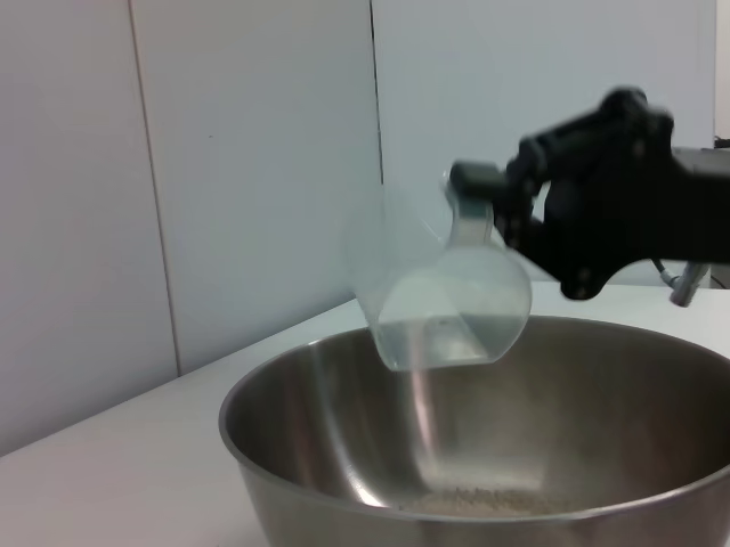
nearer to lens (point [339, 239] / the bowl at [321, 446]): bowl at [321, 446]
point [184, 198] distance from lens (centimeters): 63.0
depth reading for point [86, 68] (centimeters): 54.2
